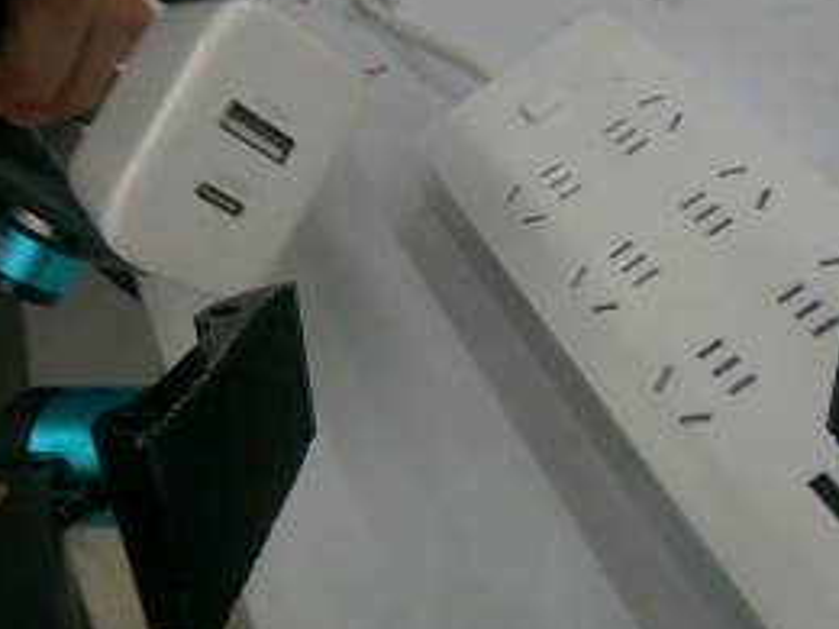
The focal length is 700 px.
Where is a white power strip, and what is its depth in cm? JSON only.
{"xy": [679, 246], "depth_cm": 19.7}
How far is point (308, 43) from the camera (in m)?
0.147
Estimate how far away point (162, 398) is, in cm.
7.7
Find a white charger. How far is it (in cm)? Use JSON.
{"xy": [214, 137], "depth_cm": 14.3}
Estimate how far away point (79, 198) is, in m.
0.145
